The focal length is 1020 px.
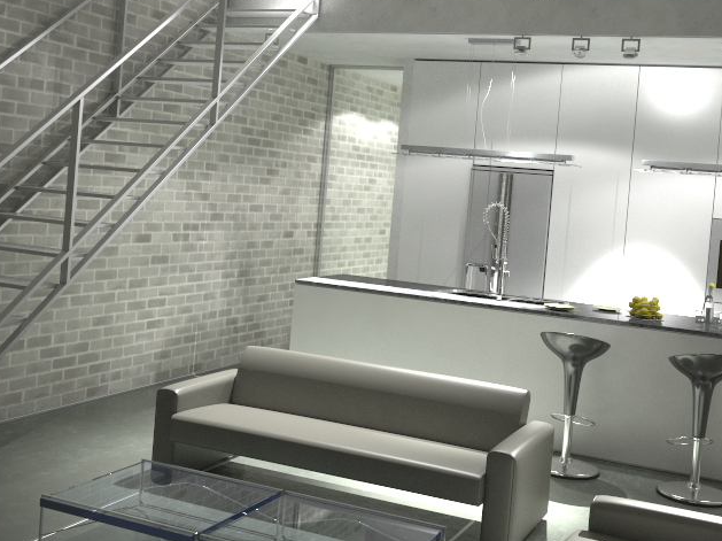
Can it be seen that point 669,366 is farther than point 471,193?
No

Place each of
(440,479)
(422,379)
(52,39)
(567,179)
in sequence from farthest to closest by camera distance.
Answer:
(567,179), (52,39), (422,379), (440,479)

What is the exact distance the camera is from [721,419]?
680 centimetres

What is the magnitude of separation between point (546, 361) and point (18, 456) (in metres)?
3.56

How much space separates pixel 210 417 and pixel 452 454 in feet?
4.44

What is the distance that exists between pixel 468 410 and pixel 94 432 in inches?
102

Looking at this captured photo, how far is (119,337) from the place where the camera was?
788cm

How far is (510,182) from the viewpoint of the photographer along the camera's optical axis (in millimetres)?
9179

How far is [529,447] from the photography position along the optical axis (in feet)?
17.1

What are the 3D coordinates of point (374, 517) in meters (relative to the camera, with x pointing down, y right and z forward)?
(1.12, 0.06, 4.73)

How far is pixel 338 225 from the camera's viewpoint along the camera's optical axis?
1069 centimetres

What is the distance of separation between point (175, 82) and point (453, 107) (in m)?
2.94

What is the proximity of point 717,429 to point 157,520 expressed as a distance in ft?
13.1

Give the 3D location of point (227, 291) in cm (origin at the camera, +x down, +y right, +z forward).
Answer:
(18, -121, 926)

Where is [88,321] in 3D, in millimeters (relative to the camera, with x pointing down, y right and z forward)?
(368, -2000, 7510)

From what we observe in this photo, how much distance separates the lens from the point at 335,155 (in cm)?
1066

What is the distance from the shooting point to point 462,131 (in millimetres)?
9412

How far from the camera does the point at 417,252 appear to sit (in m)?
9.65

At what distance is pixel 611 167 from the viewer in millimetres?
8878

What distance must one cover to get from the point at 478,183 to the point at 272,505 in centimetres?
516

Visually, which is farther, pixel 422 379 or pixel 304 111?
pixel 304 111

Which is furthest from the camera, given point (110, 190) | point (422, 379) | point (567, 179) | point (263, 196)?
point (263, 196)
